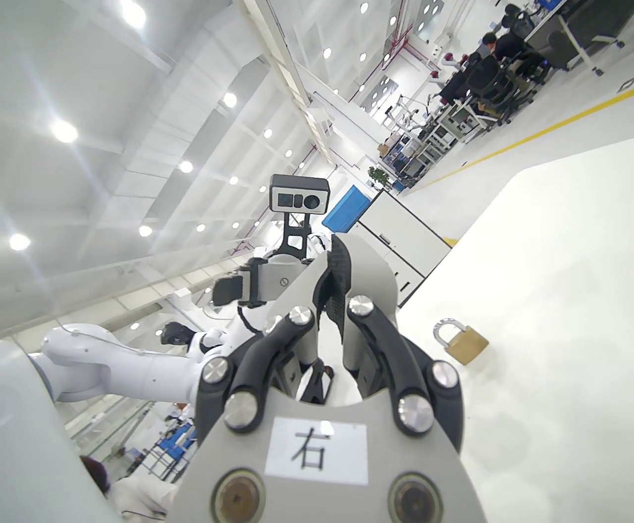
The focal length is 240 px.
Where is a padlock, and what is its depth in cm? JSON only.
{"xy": [467, 343], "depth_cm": 28.5}
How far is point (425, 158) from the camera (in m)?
5.969
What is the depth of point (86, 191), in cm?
286.2
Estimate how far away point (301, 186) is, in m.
0.251
